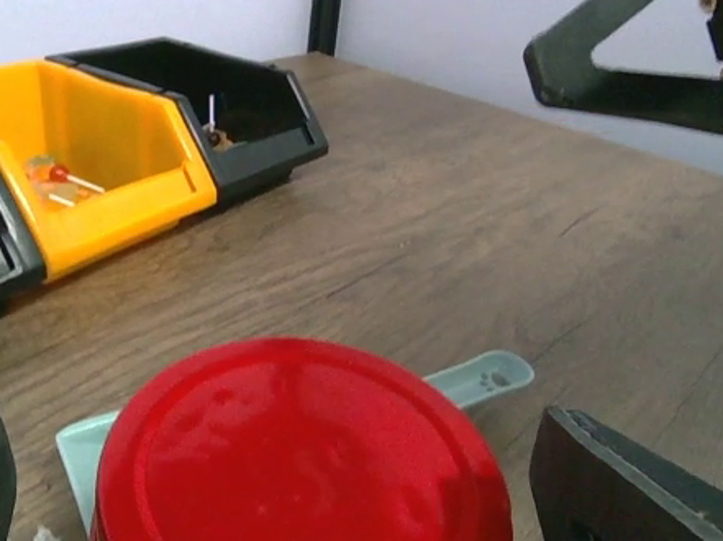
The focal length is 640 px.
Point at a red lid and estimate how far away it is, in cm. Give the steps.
Location: (279, 471)
Opposite edges: (99, 472), (499, 472)
Size in the image = 499 - 99 = 400 px
True size ~ 6.1 cm
Depth = focal length * true size / size in the image = 640 * 6.1 / 400 = 9.8 cm
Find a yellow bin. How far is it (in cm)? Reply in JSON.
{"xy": [118, 138], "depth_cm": 42.7}
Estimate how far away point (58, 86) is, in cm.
45.4
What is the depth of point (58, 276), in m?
0.330
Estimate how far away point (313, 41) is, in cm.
91.4
